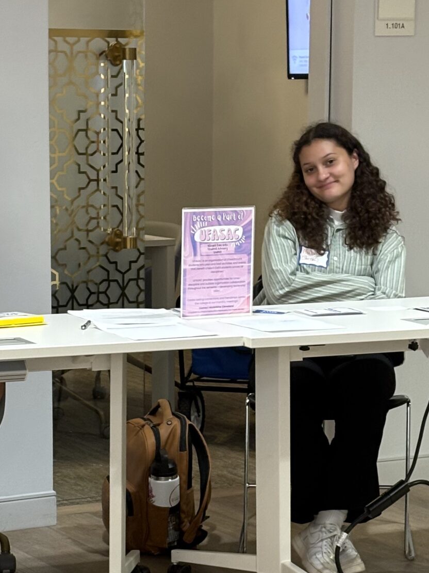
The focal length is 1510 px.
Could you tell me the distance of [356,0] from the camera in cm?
506

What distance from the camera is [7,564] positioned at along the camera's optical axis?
420 centimetres

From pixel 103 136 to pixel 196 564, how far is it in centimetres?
148

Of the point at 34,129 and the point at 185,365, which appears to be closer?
the point at 34,129

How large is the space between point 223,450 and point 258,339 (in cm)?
229

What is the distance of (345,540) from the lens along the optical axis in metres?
4.17

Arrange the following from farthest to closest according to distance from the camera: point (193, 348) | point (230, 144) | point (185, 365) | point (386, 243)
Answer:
point (230, 144), point (185, 365), point (386, 243), point (193, 348)

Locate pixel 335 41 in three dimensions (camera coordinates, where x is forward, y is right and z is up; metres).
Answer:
(5.16, 0.40, 0.82)

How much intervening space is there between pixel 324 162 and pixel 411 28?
99 cm

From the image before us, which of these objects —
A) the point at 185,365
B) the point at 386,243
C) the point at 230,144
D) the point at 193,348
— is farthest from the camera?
the point at 230,144

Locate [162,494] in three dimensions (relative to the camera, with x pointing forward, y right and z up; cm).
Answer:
(412, -14, -57)

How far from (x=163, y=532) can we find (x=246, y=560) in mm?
325

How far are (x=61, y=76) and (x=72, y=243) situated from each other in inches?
21.0

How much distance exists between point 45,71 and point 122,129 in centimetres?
42

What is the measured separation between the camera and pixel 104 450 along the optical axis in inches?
210

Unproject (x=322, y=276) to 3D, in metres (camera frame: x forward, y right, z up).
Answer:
(4.42, 0.31, 0.03)

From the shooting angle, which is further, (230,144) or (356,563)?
(230,144)

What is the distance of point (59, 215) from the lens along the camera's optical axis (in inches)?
193

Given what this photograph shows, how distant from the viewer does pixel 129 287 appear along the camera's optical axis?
16.7 feet

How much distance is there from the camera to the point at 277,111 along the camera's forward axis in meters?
7.89

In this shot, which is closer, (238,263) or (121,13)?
(238,263)

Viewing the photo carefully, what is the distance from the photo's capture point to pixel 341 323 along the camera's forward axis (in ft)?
12.8

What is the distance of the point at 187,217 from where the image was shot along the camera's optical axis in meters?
3.84
